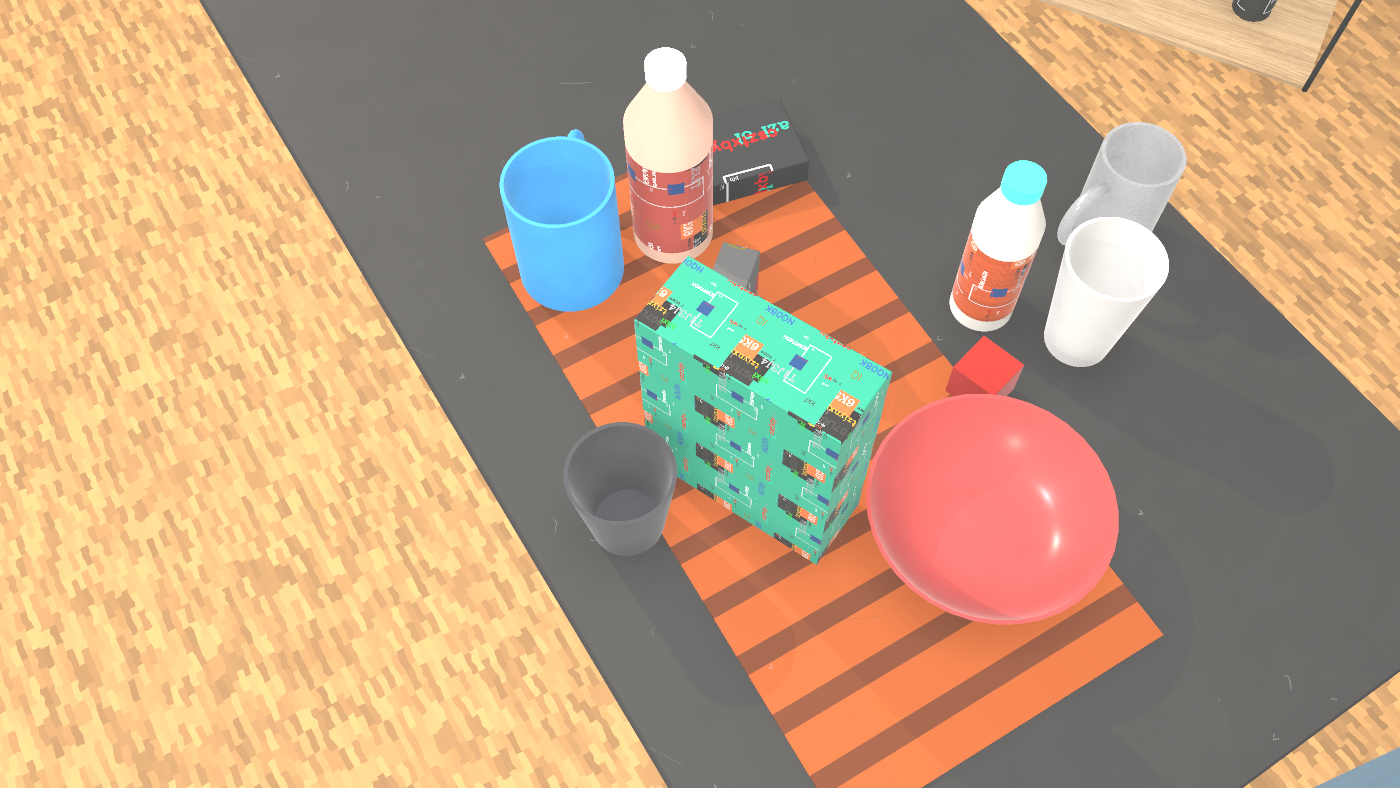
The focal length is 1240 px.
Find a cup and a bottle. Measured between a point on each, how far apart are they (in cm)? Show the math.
Cup: at (1108, 271), depth ≈ 96.2 cm
Bottle: at (669, 162), depth ≈ 92.3 cm
Difference in the image plane ≈ 34.8 cm
Depth difference = 96.2 - 92.3 = 3.9 cm
Distance = sqrt(difference in the image plane^2 + depth difference^2) = sqrt(34.8^2 + 3.9^2) = 35.0 cm
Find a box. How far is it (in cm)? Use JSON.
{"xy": [758, 406], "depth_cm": 76.2}
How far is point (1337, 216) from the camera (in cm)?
211.2
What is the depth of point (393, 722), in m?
1.715
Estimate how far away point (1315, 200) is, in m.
2.128
